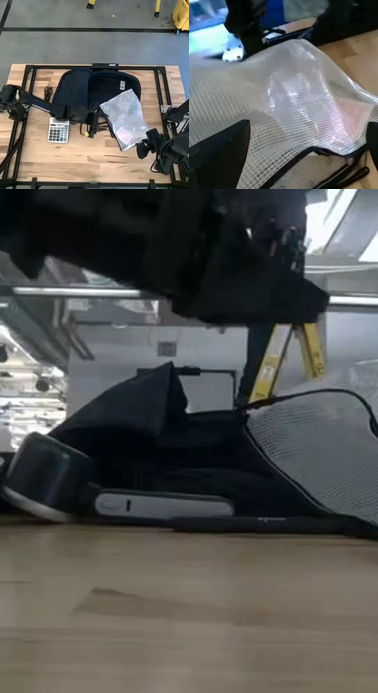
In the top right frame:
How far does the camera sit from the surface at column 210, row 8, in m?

2.793 metres

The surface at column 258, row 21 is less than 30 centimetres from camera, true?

No

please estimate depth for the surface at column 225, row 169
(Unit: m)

0.076 metres

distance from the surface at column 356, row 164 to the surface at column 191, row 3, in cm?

313.0 centimetres

